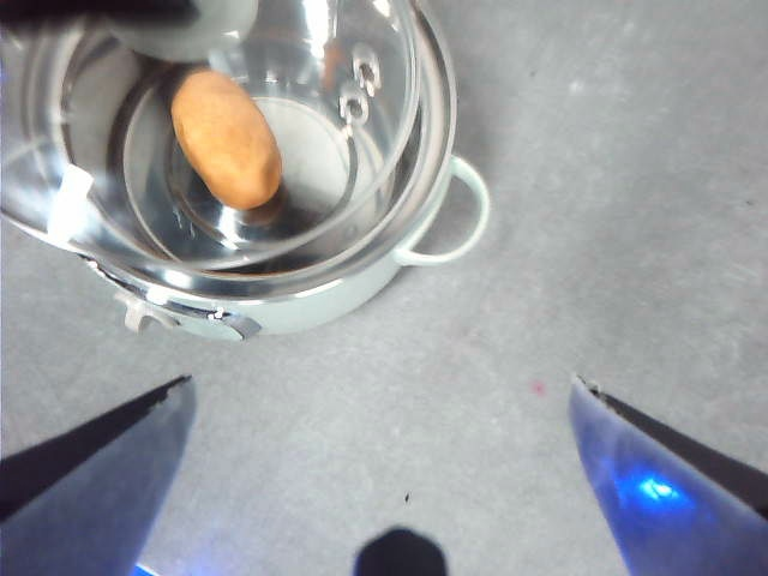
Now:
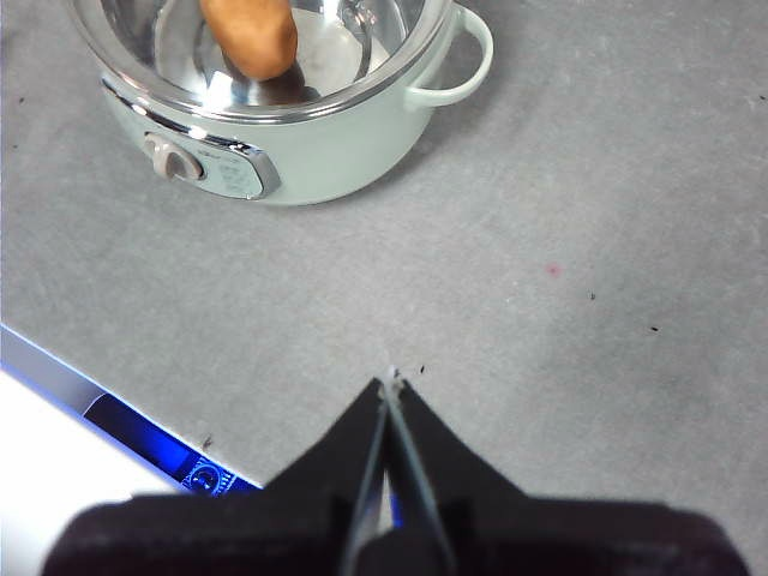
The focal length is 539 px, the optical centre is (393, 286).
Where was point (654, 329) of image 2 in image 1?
hidden
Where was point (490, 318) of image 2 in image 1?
[475, 441]
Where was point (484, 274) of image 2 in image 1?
[470, 393]
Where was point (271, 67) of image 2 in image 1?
[254, 200]
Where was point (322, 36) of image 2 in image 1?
[305, 137]
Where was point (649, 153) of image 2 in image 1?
[637, 262]
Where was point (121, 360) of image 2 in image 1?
hidden
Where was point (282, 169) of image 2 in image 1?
[263, 320]
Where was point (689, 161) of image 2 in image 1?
[675, 271]
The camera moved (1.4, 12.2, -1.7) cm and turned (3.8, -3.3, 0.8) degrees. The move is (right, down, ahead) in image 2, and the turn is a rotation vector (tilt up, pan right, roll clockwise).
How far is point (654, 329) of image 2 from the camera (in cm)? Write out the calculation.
In image 1: hidden, so can't triangulate
Depth ≈ 42.8 cm
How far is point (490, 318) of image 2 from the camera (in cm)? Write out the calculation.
In image 1: (475, 441)
Lens distortion: small
Without the rotation = (475, 441) rotated by (-3.8, 3.3, -0.8) degrees = (512, 481)
Parallax in y = 481 - 318 = 163 px
Pixels from centre = 481 - 286 = 195 px
Depth = (focal length × move down - pixels from centre × move ahead) / parallax = (539 × 12.2 - 195 × (-1.7)) / 163 = (6575.8 - (-331.5)) / 163 = 6907.3 / 163 = 42.4 cm
